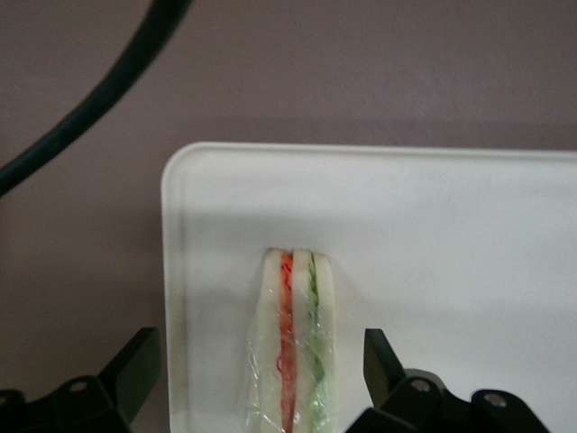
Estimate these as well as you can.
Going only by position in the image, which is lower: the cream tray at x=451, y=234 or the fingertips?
The fingertips.
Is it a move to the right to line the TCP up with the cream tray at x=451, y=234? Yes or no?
Yes.
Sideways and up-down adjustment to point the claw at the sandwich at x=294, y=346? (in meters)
Right 0.015 m, down 0.038 m.
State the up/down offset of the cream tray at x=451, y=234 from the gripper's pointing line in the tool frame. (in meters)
Up 0.028 m.
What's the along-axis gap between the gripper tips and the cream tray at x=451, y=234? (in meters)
0.091 m.
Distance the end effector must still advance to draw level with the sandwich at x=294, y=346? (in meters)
0.054 m.
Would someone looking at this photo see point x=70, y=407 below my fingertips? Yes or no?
Yes.
